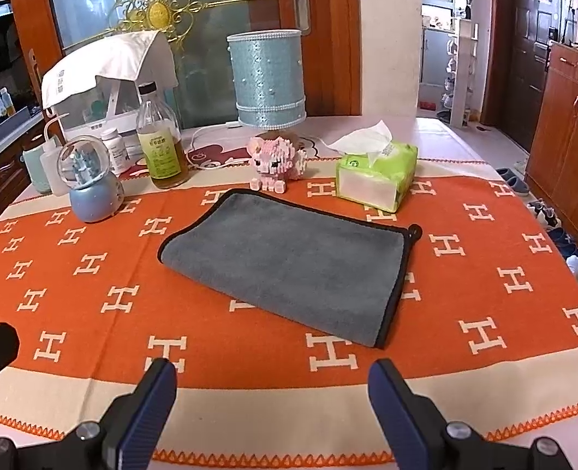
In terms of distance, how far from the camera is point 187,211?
1.720 feet

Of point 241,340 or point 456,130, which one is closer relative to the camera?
point 241,340

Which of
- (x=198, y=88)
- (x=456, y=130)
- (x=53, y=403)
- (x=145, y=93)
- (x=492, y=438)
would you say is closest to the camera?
(x=492, y=438)

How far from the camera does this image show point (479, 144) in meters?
2.447

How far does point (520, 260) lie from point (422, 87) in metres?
3.188

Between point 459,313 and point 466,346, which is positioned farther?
point 459,313

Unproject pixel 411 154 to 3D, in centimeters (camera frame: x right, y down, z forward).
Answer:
(19.8, -13.3, 50.8)

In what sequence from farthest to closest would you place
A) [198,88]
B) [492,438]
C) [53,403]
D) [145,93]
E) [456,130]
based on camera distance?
[456,130] > [198,88] > [145,93] > [53,403] > [492,438]

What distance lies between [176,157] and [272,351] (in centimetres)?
39.7

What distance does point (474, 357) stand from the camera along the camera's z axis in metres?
0.294

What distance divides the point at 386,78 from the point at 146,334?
2.609ft

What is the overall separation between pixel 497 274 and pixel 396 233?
151 millimetres

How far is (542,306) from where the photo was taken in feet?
1.085

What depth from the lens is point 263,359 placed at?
31.3 centimetres

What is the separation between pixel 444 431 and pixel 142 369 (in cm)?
31.7

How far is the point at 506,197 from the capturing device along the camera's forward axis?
0.518 m

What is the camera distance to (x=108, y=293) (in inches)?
15.44

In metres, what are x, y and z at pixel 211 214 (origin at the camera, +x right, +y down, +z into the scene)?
(-0.113, -0.031, 0.480)

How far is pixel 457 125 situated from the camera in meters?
2.790

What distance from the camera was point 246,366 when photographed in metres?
0.307

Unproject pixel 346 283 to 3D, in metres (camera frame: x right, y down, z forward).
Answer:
(0.065, 0.054, 0.368)

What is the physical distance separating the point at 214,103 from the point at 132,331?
69.8cm
